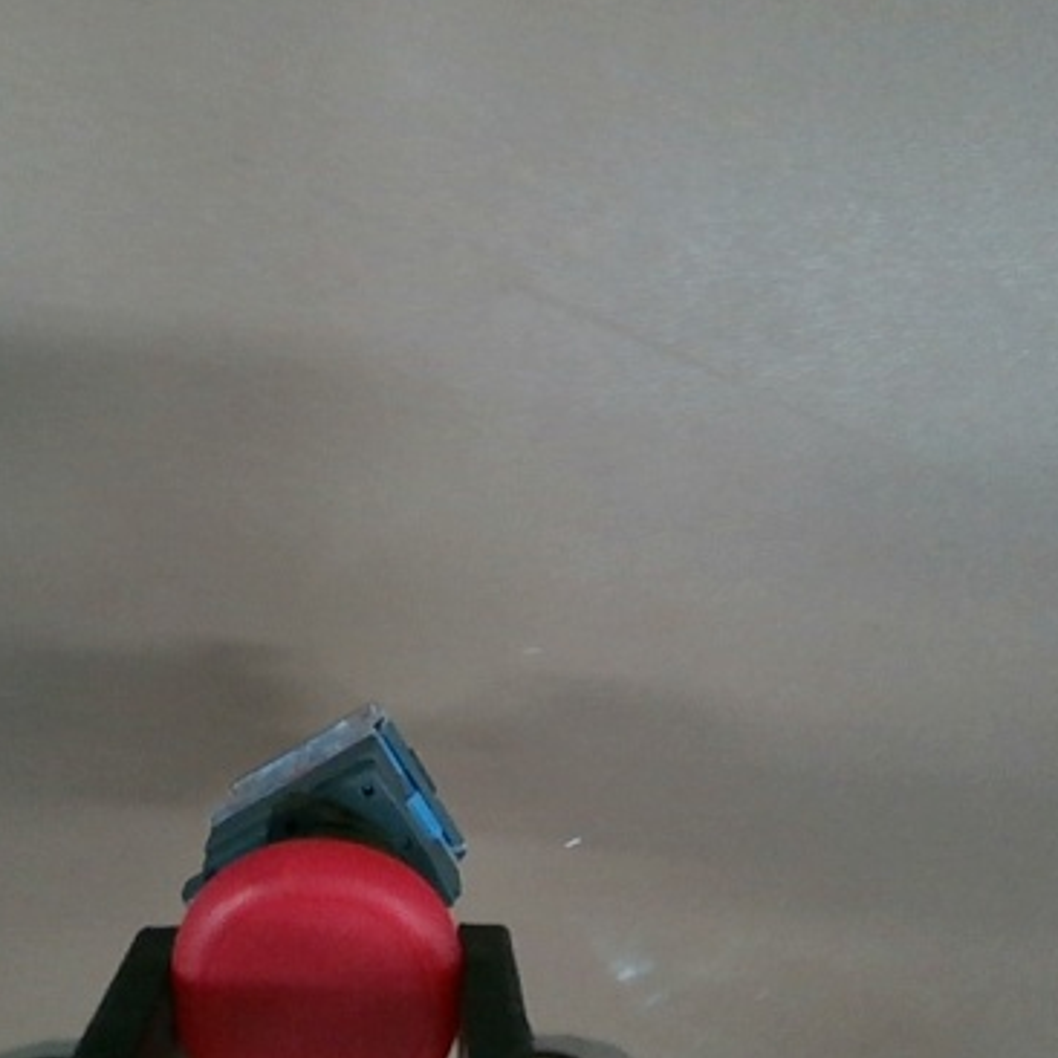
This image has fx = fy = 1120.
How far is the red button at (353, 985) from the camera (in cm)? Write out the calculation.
Physical span: about 3.7 cm
Opposite edges: (174, 985), (458, 985)
Apparent span = 458 - 174 = 284 px
Distance = focal length * physical span / apparent span = 1120 * 3.7 / 284 = 14.6 cm
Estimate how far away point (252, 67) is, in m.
0.24
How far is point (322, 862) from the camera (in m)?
0.15
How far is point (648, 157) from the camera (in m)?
0.24
